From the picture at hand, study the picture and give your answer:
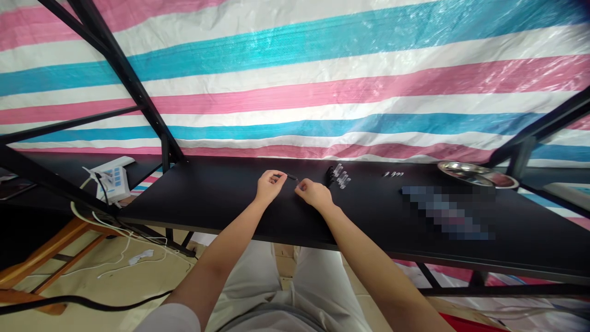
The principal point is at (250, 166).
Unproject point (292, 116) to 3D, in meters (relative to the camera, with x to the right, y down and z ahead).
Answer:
(0.129, -0.204, 0.451)

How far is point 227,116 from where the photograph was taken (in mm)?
463

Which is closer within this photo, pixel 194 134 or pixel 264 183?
pixel 264 183

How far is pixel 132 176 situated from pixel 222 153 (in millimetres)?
370

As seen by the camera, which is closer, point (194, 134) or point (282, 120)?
point (282, 120)

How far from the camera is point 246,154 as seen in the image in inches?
24.68

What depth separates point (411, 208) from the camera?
41.8 cm

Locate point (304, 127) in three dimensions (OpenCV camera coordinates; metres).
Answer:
(0.181, -0.171, 0.486)

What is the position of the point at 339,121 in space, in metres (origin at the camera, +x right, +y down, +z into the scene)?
(0.271, -0.180, 0.445)

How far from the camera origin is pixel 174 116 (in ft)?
1.748

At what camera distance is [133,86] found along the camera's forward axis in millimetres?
460

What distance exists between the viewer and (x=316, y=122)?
0.460m

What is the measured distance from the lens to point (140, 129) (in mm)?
636

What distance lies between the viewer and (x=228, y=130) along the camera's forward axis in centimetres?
51.6

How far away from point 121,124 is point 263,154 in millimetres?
606

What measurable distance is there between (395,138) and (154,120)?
2.720 feet

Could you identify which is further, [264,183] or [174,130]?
[174,130]

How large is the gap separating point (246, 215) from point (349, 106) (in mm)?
468

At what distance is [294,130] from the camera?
0.500 m

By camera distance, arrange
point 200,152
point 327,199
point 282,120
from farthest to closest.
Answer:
point 200,152, point 282,120, point 327,199

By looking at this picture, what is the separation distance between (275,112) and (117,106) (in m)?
0.538

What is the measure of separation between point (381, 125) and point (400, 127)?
0.046 metres

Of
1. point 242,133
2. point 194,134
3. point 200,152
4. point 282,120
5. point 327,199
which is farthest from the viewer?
point 200,152
